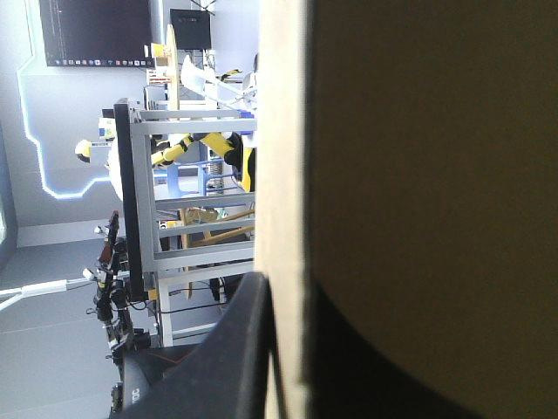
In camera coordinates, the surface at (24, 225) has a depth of 6.0 m.
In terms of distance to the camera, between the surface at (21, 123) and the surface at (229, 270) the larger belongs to the surface at (21, 123).
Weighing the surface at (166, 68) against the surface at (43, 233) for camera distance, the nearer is the surface at (166, 68).
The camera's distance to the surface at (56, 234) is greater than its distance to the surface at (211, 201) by 2.8 m.
